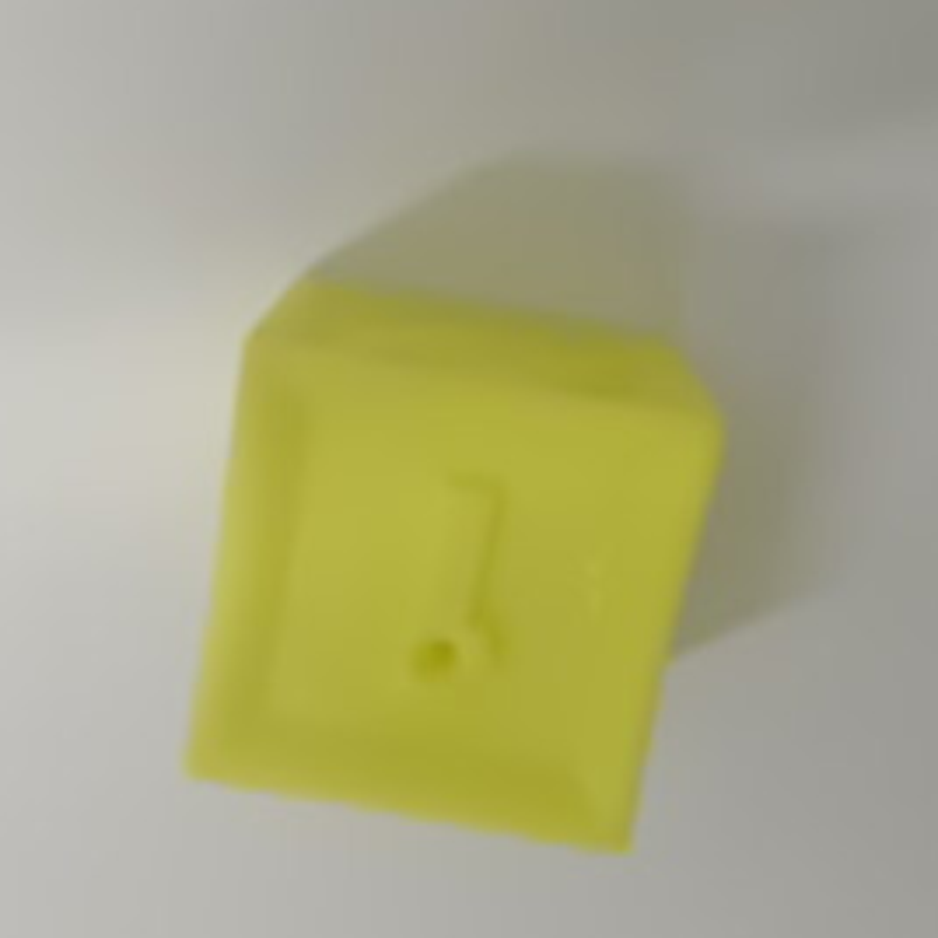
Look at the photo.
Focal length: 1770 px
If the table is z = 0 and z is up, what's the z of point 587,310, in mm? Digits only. 0
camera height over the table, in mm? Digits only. 243
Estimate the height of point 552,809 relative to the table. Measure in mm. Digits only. 50
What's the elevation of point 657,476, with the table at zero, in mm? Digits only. 48
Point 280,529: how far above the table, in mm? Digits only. 52
